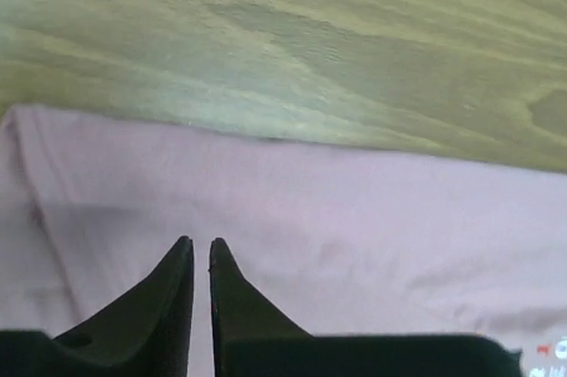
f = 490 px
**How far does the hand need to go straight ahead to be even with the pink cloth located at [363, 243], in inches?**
1.9 inches

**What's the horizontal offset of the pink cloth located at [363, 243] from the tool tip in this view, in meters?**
0.075 meters to the right

